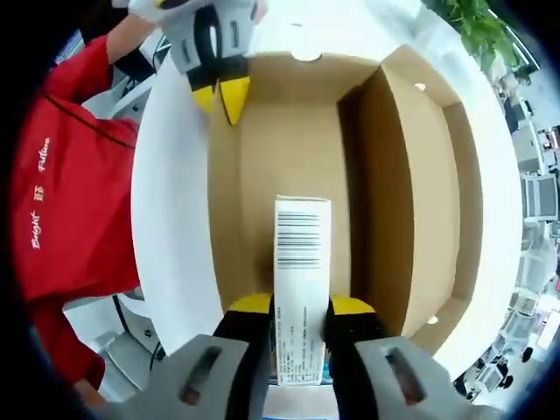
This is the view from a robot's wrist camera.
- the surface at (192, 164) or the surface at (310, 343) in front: surface at (310, 343)
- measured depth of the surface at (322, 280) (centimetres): 8.8
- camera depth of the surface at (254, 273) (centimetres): 20.4
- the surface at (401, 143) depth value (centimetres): 13.4
